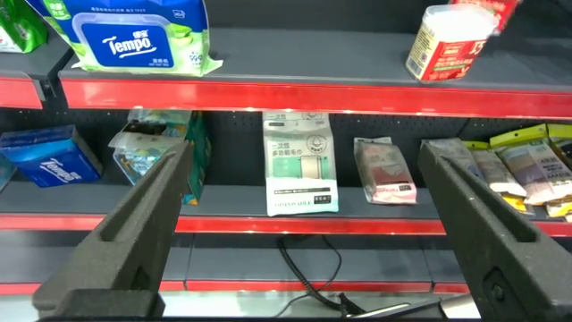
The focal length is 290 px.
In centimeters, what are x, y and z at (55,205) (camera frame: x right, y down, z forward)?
(-59.4, 10.0, 74.2)

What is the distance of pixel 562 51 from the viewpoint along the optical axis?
0.465 metres

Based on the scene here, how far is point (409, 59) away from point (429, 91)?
55mm

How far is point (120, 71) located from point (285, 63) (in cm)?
22.5

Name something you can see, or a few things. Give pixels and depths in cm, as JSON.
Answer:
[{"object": "pink packet", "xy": [384, 170], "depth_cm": 76.9}, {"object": "white-and-green packet", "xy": [302, 161], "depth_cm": 71.7}]

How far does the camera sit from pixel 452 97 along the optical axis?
0.406m

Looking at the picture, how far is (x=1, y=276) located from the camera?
3.658 feet

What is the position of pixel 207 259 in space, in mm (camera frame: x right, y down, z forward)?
(-279, 335, 1041)

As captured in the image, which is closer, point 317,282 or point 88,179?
point 88,179

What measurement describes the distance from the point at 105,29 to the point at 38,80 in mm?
138

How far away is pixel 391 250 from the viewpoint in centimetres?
108.9

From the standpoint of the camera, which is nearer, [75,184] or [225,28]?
[225,28]

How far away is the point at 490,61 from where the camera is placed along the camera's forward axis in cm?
44.0

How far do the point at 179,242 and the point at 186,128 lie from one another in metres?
0.594

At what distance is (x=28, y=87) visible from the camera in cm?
38.5

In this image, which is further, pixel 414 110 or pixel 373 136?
pixel 373 136

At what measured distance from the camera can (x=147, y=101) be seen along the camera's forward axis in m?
0.401

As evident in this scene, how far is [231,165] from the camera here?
31.61 inches
